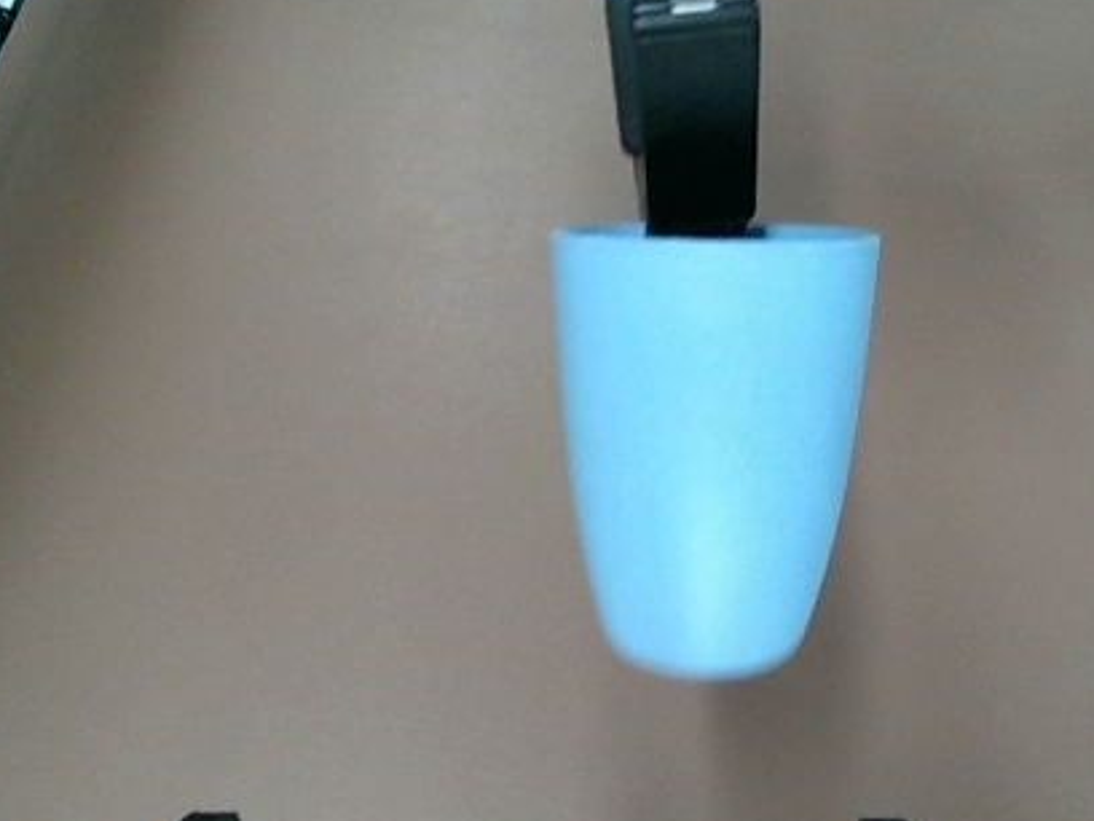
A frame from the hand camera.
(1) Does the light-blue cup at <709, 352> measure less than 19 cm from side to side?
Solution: yes
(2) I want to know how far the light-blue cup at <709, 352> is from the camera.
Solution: Looks like 27.7 cm.
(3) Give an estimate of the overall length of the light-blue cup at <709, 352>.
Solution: Looks like 12.8 cm.
